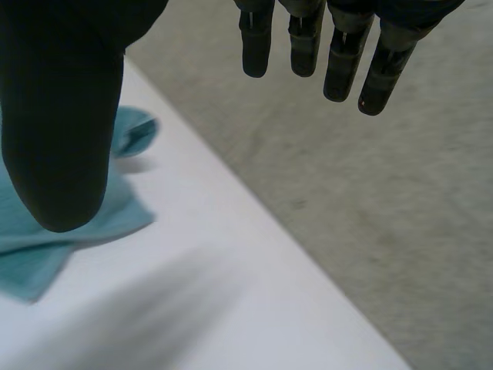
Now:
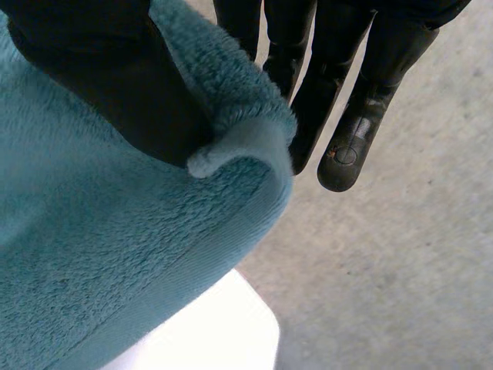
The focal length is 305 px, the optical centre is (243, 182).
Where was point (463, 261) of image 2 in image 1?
out of view
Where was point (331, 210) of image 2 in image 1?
[478, 245]
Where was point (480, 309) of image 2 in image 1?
out of view
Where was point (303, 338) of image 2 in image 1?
out of view
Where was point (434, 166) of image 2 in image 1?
out of view
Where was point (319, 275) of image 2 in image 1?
[467, 324]
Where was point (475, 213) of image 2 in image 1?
out of view
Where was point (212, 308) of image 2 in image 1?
[347, 359]
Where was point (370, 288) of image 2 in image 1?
out of view
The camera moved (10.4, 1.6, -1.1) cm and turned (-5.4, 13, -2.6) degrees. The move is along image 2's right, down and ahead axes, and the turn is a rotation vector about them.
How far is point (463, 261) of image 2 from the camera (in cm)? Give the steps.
Same point in image 1: out of view, so can't triangulate
Depth by eye ≈ 63.0 cm
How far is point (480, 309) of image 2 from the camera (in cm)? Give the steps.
Same point in image 1: out of view, so can't triangulate
Depth by eye ≈ 63.8 cm
